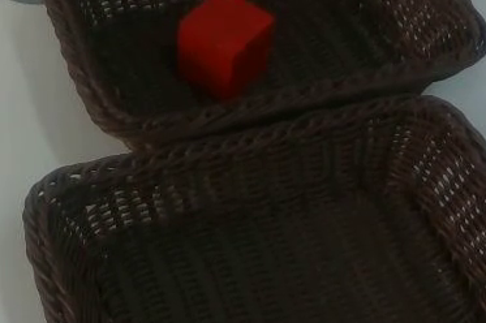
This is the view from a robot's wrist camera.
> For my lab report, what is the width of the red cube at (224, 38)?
roughly 7.1 cm
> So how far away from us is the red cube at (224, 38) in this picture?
55.1 cm.
